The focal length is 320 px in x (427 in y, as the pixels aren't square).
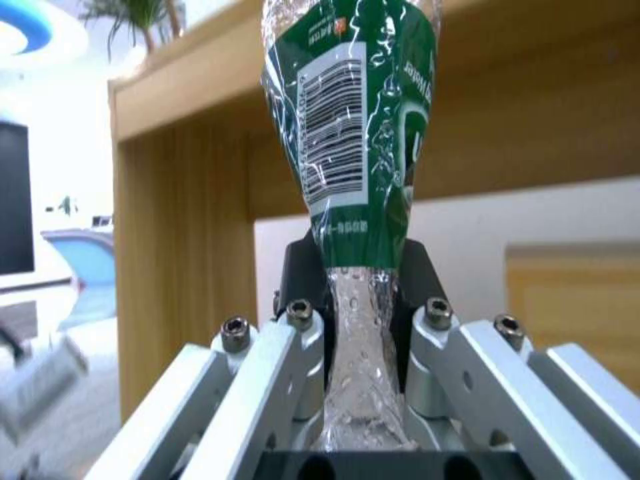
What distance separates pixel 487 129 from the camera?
562 millimetres

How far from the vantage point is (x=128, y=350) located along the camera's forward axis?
61.2 cm

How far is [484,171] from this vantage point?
0.572 m

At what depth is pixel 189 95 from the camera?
0.513m

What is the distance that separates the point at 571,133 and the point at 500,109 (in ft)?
0.349

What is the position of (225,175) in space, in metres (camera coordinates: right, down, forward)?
(-0.244, -0.122, 0.823)

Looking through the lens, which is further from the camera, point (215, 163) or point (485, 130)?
point (215, 163)

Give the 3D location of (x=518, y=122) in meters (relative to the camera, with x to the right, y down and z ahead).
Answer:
(0.328, -0.145, 0.535)

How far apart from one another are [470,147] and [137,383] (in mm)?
709

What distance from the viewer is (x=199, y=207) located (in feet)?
2.482

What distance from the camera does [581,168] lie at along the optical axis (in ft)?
1.626

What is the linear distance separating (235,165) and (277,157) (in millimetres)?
120

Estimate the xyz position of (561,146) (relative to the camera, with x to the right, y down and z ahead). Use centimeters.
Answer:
(37.7, -10.9, 50.5)

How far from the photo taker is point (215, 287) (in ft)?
2.584

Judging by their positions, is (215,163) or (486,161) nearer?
(486,161)

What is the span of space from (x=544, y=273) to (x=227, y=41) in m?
0.450

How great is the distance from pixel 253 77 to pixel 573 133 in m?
0.485

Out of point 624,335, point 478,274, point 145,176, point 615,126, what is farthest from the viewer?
point 478,274

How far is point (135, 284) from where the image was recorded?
62.9 centimetres

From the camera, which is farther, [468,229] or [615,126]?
[468,229]

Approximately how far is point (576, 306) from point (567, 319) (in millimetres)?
11

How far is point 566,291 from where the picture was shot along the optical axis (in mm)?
290

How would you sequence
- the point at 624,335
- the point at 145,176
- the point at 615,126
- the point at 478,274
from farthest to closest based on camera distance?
the point at 478,274
the point at 145,176
the point at 615,126
the point at 624,335
